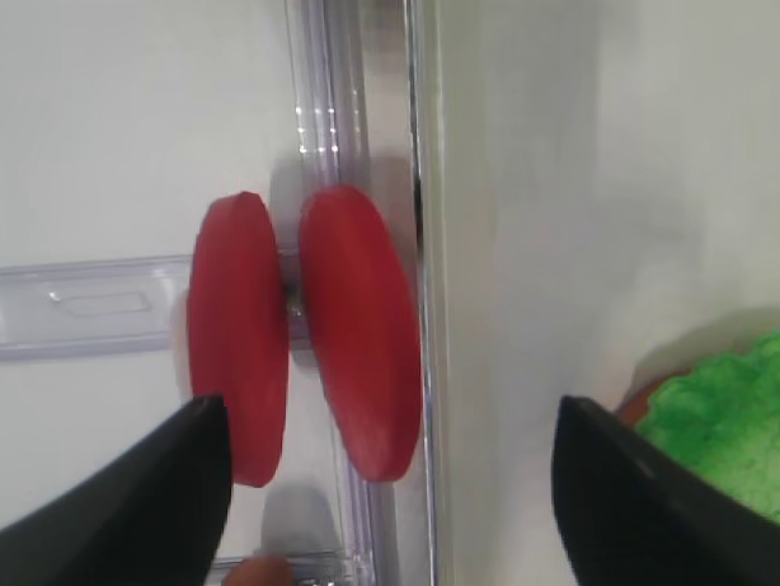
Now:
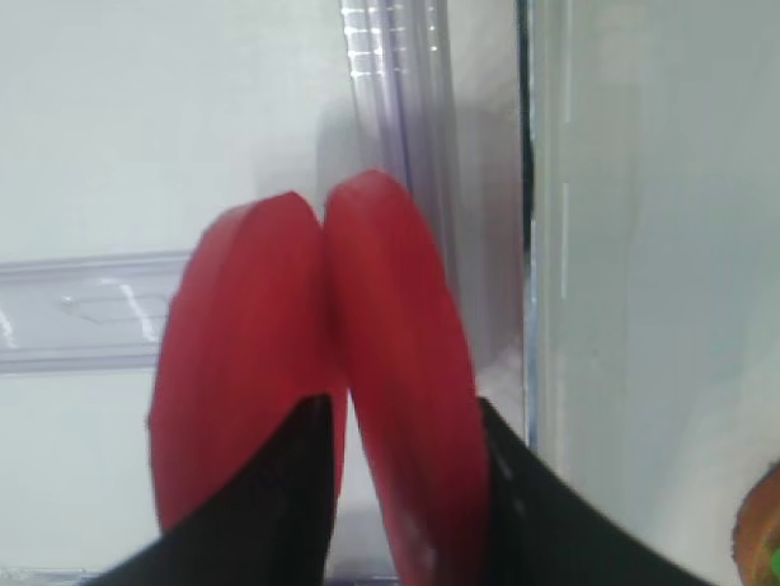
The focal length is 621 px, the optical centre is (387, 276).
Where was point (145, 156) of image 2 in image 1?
[140, 182]
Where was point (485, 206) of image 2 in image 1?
[391, 225]
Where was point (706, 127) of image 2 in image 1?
[532, 174]
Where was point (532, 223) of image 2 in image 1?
[423, 237]
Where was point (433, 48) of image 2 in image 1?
[356, 112]
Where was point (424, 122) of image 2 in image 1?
[349, 164]
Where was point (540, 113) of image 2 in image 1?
[426, 161]
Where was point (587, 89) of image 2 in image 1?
[456, 146]
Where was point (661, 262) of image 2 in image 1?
[510, 267]
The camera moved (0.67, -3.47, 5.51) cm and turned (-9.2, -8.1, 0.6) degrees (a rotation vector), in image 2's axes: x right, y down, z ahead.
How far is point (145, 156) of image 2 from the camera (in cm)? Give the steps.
Same point in image 1: (140, 182)
Lens distortion: small
With the camera's turn undone = (140, 182) rotated by (9.2, 8.1, -0.6) degrees = (229, 85)
Parallax in x = 229 − 145 = 84 px
Pixels from centre = 229 − 387 = -158 px
Depth = (focal length × move right − pixels from centre × move ahead) ÷ parallax = (621 × 0.67 − (-158) × 5.51) ÷ 84 = (416.07 − (-870.58)) ÷ 84 = 1286.65 ÷ 84 = 15.3 cm
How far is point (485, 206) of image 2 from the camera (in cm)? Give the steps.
Same point in image 1: (391, 225)
Lens distortion: small
With the camera's turn undone = (391, 225) rotated by (9.2, 8.1, -0.6) degrees = (480, 121)
Parallax in y = 121 − 206 = -85 px
Pixels from centre = 121 − 276 = -155 px
Depth = (focal length × move down − pixels from centre × move ahead) ÷ parallax = (621 × (-3.47) − (-155) × 5.51) ÷ (-85) = (-2154.87 − (-854.05)) ÷ (-85) = -1300.82 ÷ (-85) = 15.3 cm
